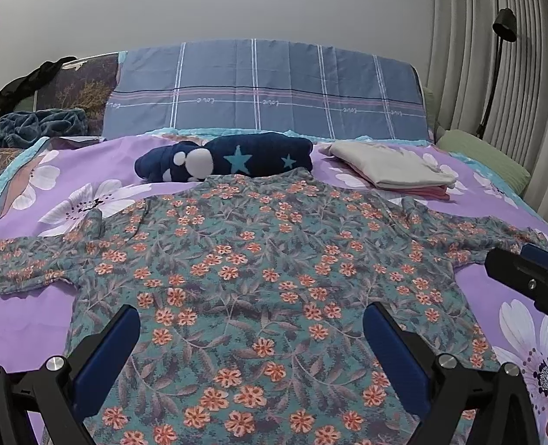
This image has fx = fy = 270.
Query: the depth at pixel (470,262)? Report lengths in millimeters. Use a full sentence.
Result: The camera is separated from pixel (470,262) by 307 mm.
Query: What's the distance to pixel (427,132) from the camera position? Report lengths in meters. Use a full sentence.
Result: The camera sees pixel (427,132) at a depth of 1.107 m.
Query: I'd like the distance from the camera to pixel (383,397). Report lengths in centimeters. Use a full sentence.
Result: The distance between the lens and pixel (383,397) is 16.8 cm.
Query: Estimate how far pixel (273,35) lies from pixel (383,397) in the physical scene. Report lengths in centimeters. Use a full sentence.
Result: In the real scene, pixel (383,397) and pixel (273,35) are separated by 140.5 cm, point to point.
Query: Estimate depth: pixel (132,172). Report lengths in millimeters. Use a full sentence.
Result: The camera is separated from pixel (132,172) by 556 mm.
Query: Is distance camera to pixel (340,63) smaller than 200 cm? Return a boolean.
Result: true
